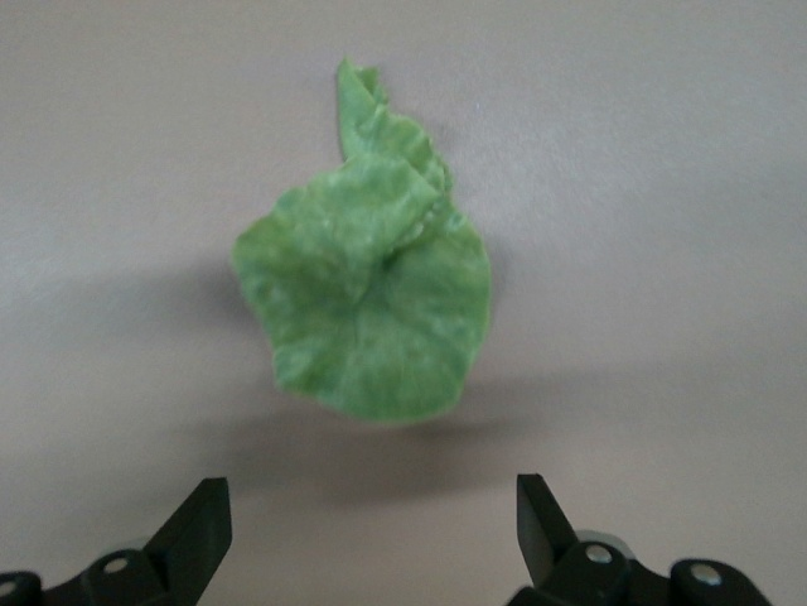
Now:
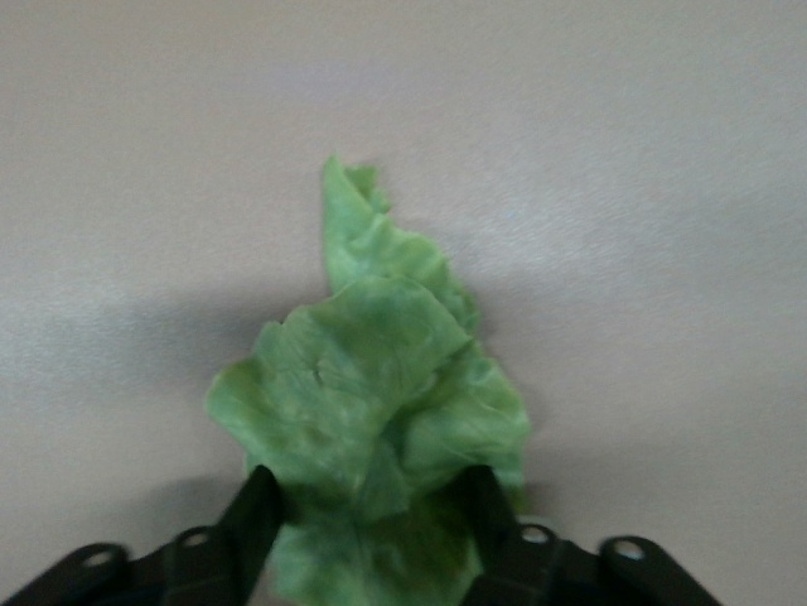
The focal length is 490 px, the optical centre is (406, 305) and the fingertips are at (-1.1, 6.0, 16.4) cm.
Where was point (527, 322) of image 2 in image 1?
[495, 188]
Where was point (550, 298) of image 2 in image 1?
[515, 171]
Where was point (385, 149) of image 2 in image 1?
[386, 54]
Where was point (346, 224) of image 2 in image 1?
[355, 112]
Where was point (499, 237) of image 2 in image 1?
[473, 124]
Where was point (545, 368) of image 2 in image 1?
[506, 221]
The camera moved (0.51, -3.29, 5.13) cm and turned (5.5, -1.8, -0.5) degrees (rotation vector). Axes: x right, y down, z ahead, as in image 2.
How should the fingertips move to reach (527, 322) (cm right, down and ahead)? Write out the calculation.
Same point in image 1: (495, 188)
Lens distortion: small
With the camera's turn undone = (495, 188) rotated by (-5.5, 1.8, 0.5) degrees = (510, 237)
Disparity in y = 237 - 322 = -85 px
Pixels from centre = 237 - 305 = -68 px
Depth = (focal length * move down - pixels from centre * move ahead) / disparity = (490 * (-3.29) - (-68) * 5.13) / (-85) = (-1612.1 - (-348.84)) / (-85) = -1263.26 / (-85) = 14.9 cm
Right of the camera = (x - centre x) * depth / focal length = (527 - 406) * 14.9 / 490 = 3.7 cm
Down from the camera = (y - centre y) * depth / focal length = (322 - 305) * 14.9 / 490 = 0.5 cm
From the fingertips = (right, down, depth) - fingertips = (3.7, 0.5, 14.9) - (-1.1, 6.0, 16.4) = (4.8, -5.5, -1.5) cm
If I closed now, would that point be between the fingertips? no
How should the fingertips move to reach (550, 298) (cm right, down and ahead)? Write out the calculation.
Same point in image 1: (515, 171)
Lens distortion: small
With the camera's turn undone = (515, 171) rotated by (-5.5, 1.8, 0.5) degrees = (530, 221)
Disparity in y = 221 - 298 = -77 px
Pixels from centre = 221 - 305 = -84 px
Depth = (focal length * move down - pixels from centre * move ahead) / disparity = (490 * (-3.29) - (-84) * 5.13) / (-77) = (-1612.1 - (-430.92)) / (-77) = -1181.18 / (-77) = 15.3 cm
Right of the camera = (x - centre x) * depth / focal length = (550 - 406) * 15.3 / 490 = 4.5 cm
Down from the camera = (y - centre y) * depth / focal length = (298 - 305) * 15.3 / 490 = -0.2 cm
From the fingertips = (right, down, depth) - fingertips = (4.5, -0.2, 15.3) - (-1.1, 6.0, 16.4) = (5.6, -6.2, -1.1) cm
If I closed now, would that point be between the fingertips? no
